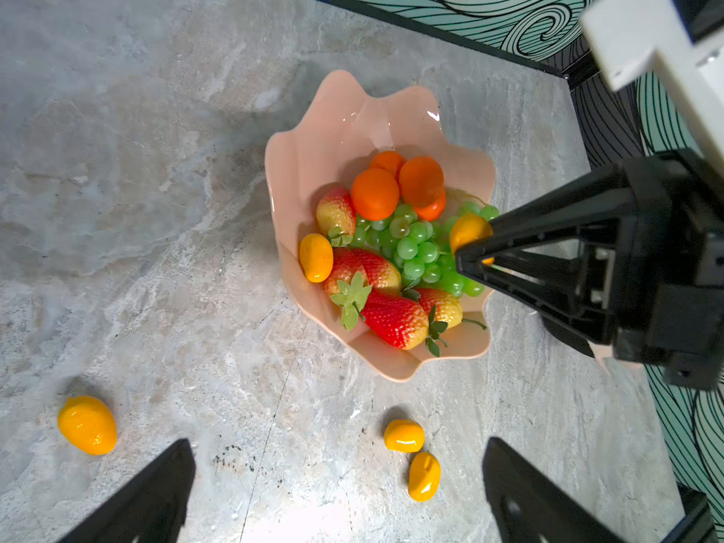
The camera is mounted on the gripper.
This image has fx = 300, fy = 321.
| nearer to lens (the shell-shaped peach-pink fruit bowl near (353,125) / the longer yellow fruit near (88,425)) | The longer yellow fruit. |
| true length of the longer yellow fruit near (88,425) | 36 millimetres. |
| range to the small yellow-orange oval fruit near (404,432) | 274 millimetres. |
